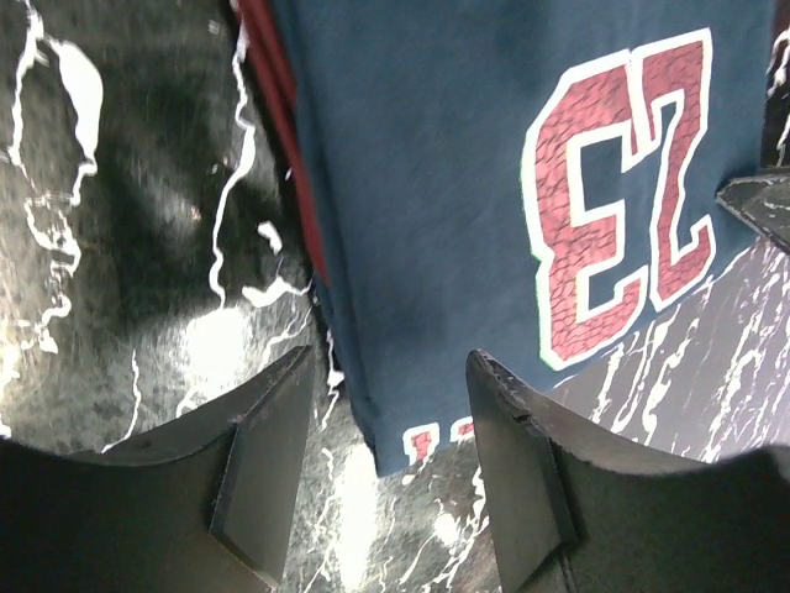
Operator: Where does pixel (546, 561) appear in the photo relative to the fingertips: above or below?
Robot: Below.
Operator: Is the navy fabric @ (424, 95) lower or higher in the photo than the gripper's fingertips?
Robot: Higher.
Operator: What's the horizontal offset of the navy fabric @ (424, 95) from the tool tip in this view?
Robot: Right 0.9 centimeters.
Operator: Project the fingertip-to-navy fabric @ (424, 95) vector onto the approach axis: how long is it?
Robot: 5.0 centimeters.
